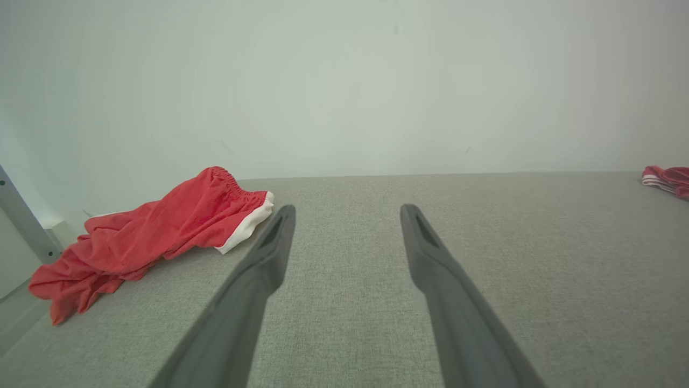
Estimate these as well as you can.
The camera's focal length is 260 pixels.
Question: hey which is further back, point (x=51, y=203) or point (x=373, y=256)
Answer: Point (x=51, y=203)

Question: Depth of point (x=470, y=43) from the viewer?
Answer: 51.5 cm

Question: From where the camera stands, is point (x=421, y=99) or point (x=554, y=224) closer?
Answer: Point (x=554, y=224)

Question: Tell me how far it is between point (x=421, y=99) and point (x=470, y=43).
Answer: 13.9 cm

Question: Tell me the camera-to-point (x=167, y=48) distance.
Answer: 53.4 cm

